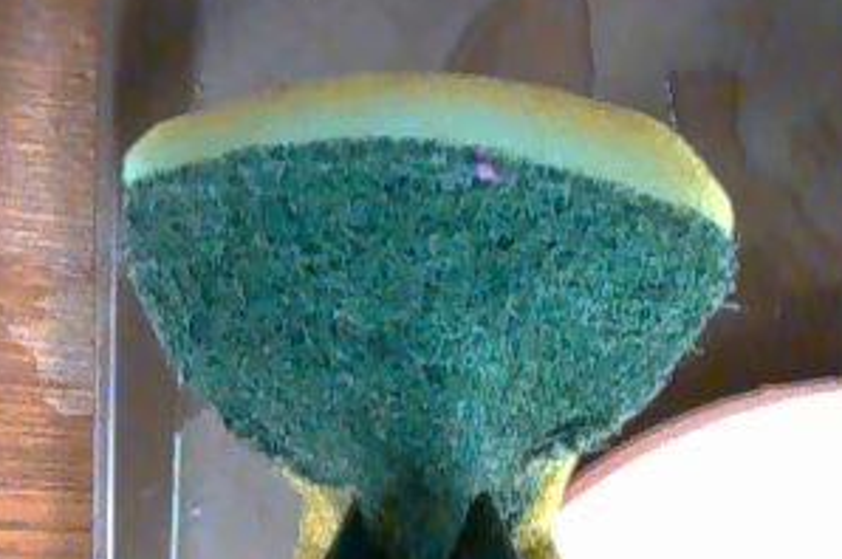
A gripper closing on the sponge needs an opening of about 55 millimeters.
